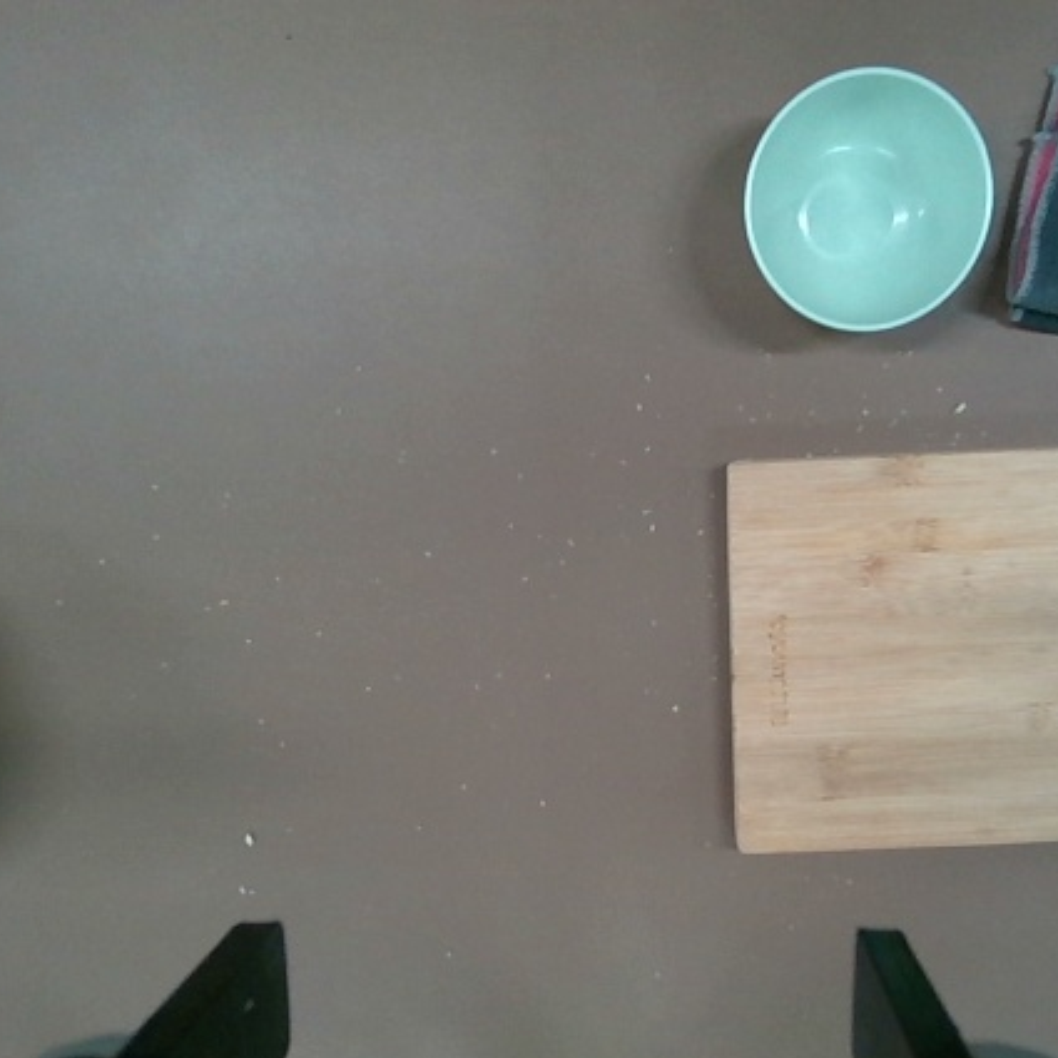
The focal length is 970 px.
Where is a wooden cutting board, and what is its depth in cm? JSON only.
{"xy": [932, 690], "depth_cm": 56.4}
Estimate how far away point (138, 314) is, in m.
0.53
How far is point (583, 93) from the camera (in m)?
0.50
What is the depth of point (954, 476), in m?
0.53
